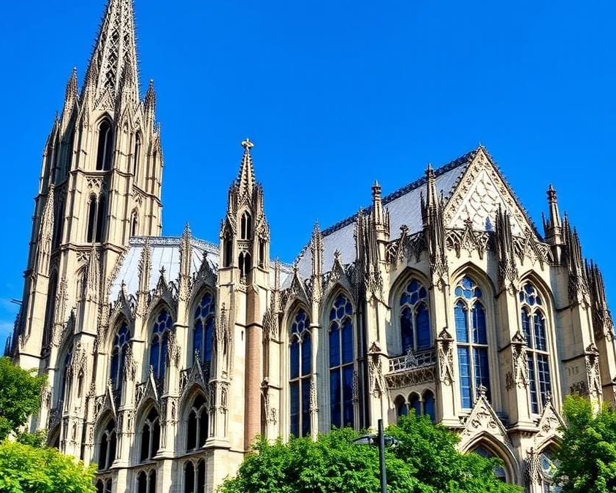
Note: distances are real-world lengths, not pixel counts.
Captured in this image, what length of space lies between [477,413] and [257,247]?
63.8ft

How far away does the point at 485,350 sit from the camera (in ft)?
143

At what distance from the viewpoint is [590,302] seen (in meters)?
45.6

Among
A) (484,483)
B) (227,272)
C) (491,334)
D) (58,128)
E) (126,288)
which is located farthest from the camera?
(58,128)

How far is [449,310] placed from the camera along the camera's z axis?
43.1 meters

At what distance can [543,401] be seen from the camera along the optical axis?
4317 centimetres

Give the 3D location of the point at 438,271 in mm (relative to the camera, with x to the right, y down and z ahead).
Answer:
(6884, 1307, 43562)

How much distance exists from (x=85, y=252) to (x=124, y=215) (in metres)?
4.79

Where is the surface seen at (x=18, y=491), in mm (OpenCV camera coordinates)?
(-11032, 9332, 31603)

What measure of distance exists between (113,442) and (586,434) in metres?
34.8

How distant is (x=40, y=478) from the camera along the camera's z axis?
32.2 meters

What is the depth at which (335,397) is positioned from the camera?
47594mm

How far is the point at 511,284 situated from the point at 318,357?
1225cm

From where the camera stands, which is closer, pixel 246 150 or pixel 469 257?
pixel 469 257

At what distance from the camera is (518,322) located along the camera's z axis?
43.1 meters

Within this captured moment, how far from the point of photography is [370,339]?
145ft

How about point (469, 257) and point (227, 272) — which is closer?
point (469, 257)

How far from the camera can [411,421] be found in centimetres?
3543

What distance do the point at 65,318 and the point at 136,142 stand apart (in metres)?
19.5

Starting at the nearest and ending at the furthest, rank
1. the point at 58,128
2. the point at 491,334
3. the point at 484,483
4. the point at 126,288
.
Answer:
the point at 484,483
the point at 491,334
the point at 126,288
the point at 58,128

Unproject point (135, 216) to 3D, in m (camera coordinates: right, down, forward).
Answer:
(-15.65, -2.72, 75.00)

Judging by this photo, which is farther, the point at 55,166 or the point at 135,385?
the point at 55,166

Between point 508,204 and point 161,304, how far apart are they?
84.0 ft
